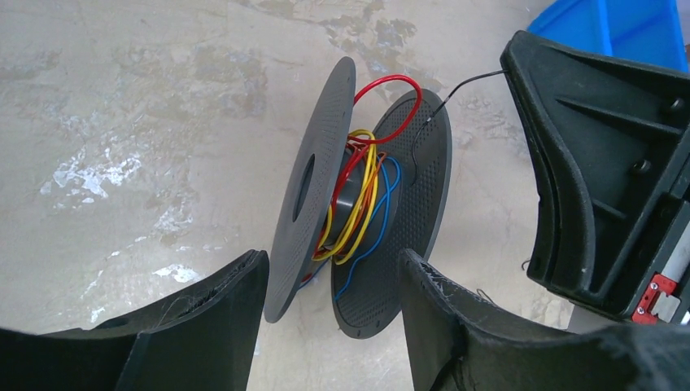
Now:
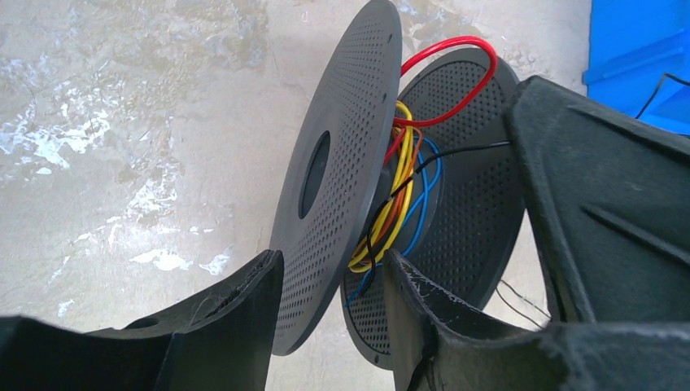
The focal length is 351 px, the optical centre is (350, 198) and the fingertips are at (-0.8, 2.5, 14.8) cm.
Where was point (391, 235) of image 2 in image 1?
[361, 230]
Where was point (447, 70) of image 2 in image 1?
[403, 107]
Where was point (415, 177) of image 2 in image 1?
[379, 182]
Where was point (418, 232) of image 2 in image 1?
[384, 226]
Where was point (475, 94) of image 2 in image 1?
[413, 114]
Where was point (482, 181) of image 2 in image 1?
[424, 178]
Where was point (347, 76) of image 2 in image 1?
[327, 115]
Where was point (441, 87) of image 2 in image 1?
[400, 120]
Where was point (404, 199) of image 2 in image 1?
[370, 201]
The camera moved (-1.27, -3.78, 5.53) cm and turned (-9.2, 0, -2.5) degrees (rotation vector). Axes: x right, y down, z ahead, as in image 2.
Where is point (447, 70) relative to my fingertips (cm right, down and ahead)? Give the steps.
In image 1: (403, 107)
Lens distortion: small
Corrected for the turn = (403, 107) rotated by (9.2, 0, 2.5) degrees = (411, 46)
Parallax in x = 411 - 447 = -36 px
Pixels from centre = 411 - 350 = 61 px
Depth = (focal length · move right - pixels from centre · move ahead) / parallax = (351 · (-1.27) - 61 · 5.53) / (-36) = (-445.77 - 337.33) / (-36) = -783.1 / (-36) = 21.8 cm
Right of the camera = (x - centre x) · depth / focal length = (447 - 350) · 21.8 / 351 = 6.0 cm
Down from the camera = (y - centre y) · depth / focal length = (70 - 198) · 21.8 / 351 = -7.9 cm
From the fingertips = (right, down, depth) - fingertips = (6.0, -7.9, 21.8) - (-0.8, 2.5, 14.8) = (6.8, -10.4, 7.0) cm
Between the fingers? no
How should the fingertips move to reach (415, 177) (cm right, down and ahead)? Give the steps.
In image 1: (379, 182)
Lens distortion: small
Corrected for the turn = (379, 182) rotated by (9.2, 0, 2.5) degrees = (382, 126)
Parallax in y = 126 - 177 = -51 px
Pixels from centre = 126 - 198 = -72 px
Depth = (focal length · move down - pixels from centre · move ahead) / parallax = (351 · (-3.78) - (-72) · 5.53) / (-51) = (-1326.78 - (-398.16)) / (-51) = -928.62 / (-51) = 18.2 cm
Right of the camera = (x - centre x) · depth / focal length = (415 - 350) · 18.2 / 351 = 3.4 cm
Down from the camera = (y - centre y) · depth / focal length = (177 - 198) · 18.2 / 351 = -1.1 cm
From the fingertips = (right, down, depth) - fingertips = (3.4, -1.1, 18.2) - (-0.8, 2.5, 14.8) = (4.2, -3.6, 3.4) cm
Between the fingers? no
